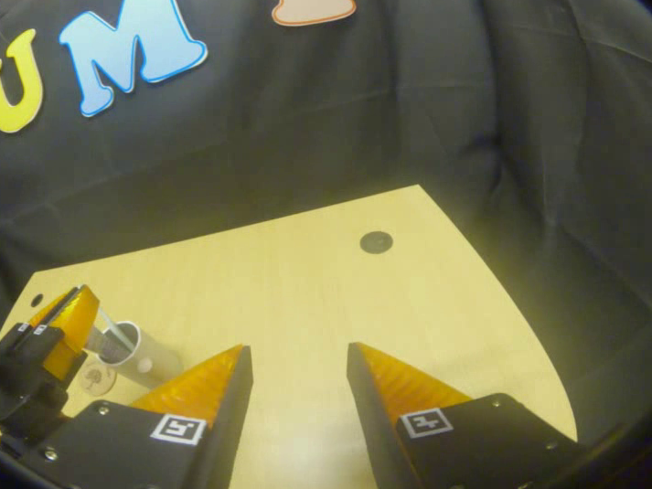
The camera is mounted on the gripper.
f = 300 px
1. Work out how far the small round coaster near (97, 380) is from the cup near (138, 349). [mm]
Looks like 154 mm.
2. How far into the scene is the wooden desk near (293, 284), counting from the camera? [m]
It's 0.458 m away.
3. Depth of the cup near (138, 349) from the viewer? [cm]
It's about 27.3 cm away.
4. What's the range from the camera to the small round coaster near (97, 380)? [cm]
Close to 30.0 cm.
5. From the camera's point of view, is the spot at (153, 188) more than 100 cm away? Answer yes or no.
No
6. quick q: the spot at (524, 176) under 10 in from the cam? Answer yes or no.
No
